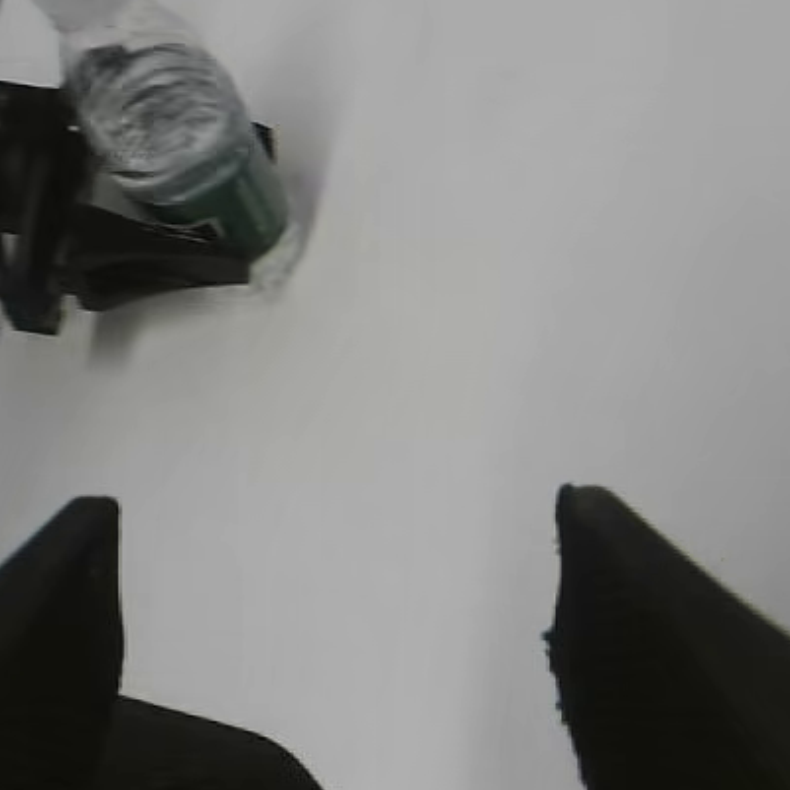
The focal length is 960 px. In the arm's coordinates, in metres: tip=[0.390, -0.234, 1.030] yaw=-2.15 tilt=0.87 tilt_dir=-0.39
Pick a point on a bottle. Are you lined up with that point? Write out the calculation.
Bottle: pixel (176, 129)
Spot straight below the gripper: (477, 721)
Gap right in the picture ≈ -0.086 m
Gap up in the picture ≈ 0.194 m
Picture right, in the arm's axes = (cos(yaw), sin(yaw)) = (cos(-2.15), sin(-2.15)) = (-0.547, -0.837)
Picture up, in the arm's axes = (-sin(yaw), cos(yaw)) = (0.837, -0.547)
Move = gap right × picture right + gap up × picture up = -0.086 × (-0.547, -0.837) + 0.194 × (0.837, -0.547) = (0.209, -0.034) m
Target = tip + move = (0.390, -0.234) + (0.209, -0.034) = (0.599, -0.268) m
Distance to move = √(0.209² + (-0.034)²) = 0.212 m
Lined up (within 0.02 m)? 0.212 ≥ 0.02, so no
